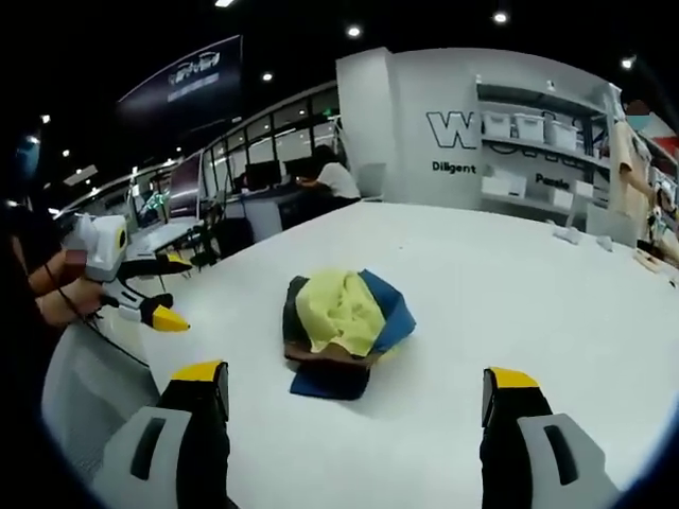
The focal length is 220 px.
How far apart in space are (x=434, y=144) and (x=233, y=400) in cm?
280.5

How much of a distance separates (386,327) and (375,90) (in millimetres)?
2774

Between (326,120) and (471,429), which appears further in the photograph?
(326,120)

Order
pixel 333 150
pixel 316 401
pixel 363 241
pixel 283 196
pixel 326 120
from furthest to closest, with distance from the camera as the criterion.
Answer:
pixel 326 120
pixel 333 150
pixel 283 196
pixel 363 241
pixel 316 401

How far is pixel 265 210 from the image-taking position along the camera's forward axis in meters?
2.19

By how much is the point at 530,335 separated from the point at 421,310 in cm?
18.9

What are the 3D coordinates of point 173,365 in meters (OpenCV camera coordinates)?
(-0.285, 0.159, 0.246)

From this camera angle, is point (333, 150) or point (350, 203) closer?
point (350, 203)

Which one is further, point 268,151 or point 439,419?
point 268,151

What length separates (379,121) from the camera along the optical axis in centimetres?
217.3

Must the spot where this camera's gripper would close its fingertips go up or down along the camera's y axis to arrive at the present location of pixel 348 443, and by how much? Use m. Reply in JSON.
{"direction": "down", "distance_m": 0.116}

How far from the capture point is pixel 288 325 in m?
0.30

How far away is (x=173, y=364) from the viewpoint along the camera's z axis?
0.25 meters

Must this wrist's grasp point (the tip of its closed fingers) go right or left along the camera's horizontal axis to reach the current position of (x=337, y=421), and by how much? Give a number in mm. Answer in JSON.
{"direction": "left", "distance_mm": 26}

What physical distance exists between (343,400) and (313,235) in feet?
1.95

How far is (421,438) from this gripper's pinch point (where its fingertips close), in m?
0.13

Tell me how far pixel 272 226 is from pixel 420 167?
1.85m

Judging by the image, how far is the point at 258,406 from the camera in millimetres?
205

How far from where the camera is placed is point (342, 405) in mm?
209

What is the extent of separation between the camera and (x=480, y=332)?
0.28 meters

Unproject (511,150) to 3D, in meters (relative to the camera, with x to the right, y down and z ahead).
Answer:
(1.770, -1.285, 1.772)

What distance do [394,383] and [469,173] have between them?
262.1 centimetres

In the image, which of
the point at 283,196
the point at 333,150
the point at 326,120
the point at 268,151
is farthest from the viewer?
the point at 268,151

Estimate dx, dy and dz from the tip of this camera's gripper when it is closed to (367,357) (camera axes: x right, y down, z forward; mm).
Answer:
(3, 31, 69)

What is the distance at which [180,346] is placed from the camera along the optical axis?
287mm

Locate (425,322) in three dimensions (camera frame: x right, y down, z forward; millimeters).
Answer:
(111, 86, 318)

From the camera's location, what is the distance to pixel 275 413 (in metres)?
0.20
